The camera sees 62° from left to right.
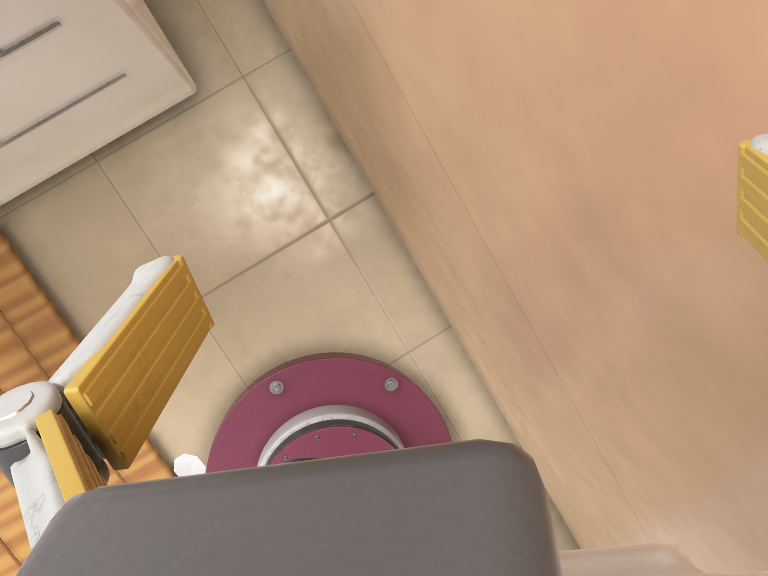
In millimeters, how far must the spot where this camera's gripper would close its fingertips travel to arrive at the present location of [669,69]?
127

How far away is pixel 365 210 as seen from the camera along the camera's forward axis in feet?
3.984

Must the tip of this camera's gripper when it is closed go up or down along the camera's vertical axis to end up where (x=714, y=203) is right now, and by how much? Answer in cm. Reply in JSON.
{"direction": "up", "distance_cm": 2.1}

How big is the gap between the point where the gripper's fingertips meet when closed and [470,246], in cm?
54.1

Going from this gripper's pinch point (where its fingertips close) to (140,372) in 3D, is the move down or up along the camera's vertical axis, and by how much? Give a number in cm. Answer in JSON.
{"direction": "down", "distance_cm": 3.3}

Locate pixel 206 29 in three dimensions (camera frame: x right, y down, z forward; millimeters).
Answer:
(-314, -457, 1133)

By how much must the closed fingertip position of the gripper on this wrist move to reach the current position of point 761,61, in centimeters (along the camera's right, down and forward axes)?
(9.7, -5.6, 2.1)

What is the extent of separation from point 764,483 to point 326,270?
3.056ft

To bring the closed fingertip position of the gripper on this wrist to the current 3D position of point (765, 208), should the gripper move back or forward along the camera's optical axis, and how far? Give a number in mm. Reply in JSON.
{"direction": "back", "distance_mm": 30}

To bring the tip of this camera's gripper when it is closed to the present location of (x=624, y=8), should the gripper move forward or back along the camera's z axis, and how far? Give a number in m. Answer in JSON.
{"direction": "forward", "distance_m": 0.066}

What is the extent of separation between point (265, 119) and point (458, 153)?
27.88 inches

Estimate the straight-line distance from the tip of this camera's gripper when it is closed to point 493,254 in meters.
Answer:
0.469

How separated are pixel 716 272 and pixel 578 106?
101mm

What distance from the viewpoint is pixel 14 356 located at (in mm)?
1133

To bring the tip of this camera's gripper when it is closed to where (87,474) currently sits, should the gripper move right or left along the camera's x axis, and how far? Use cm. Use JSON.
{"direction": "left", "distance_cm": 6.7}

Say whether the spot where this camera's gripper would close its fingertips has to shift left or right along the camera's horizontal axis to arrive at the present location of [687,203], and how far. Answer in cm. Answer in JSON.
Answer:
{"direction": "right", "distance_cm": 11.2}

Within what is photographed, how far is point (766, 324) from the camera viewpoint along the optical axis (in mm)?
268

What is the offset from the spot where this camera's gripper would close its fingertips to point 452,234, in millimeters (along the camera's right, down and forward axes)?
(65, -51, 588)

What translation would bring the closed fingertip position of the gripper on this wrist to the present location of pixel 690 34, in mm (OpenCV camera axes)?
(86, -72, 42)

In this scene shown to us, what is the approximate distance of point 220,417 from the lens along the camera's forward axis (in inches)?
48.30
